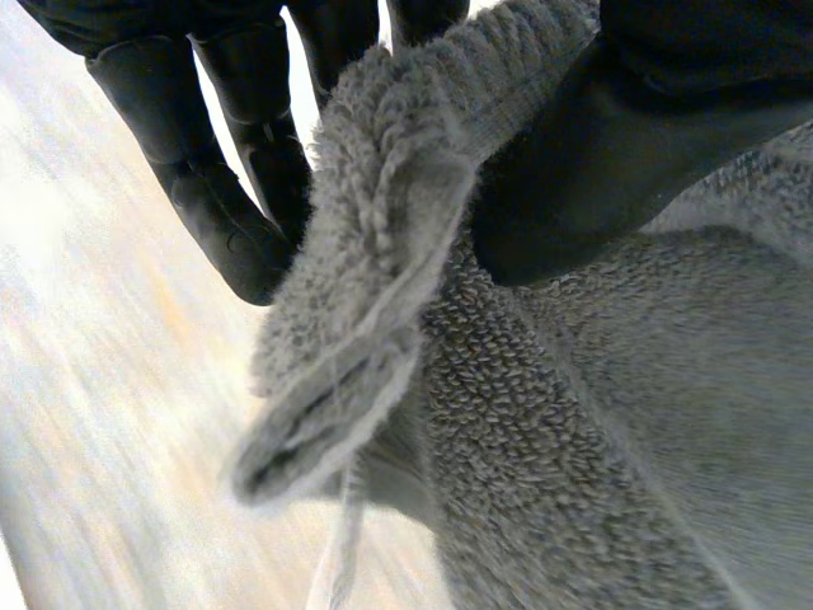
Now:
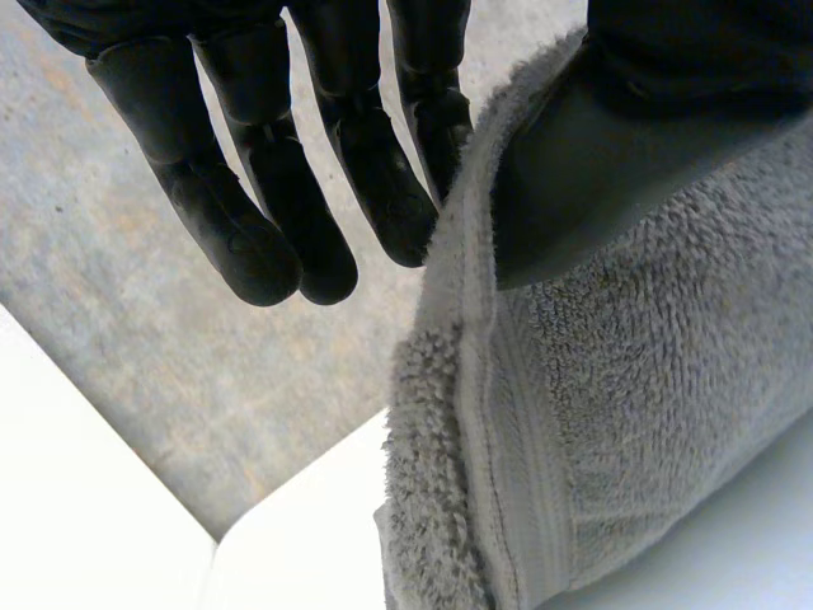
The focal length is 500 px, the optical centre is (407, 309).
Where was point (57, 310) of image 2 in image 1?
[80, 586]
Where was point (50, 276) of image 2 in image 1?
[87, 537]
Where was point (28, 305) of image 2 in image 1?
[47, 575]
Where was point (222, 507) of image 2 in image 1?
out of view
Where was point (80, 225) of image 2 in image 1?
[143, 475]
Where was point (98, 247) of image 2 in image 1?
[155, 505]
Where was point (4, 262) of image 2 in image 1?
[41, 513]
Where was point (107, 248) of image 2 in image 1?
[165, 507]
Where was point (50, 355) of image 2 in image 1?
out of view
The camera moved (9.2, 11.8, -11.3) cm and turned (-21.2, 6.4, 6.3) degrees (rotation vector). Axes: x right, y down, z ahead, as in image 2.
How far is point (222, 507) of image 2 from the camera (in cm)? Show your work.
In image 1: out of view, so can't triangulate
Estimated depth: about 70.0 cm
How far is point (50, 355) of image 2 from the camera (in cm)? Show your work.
In image 1: out of view, so can't triangulate
Estimated depth: about 62.9 cm
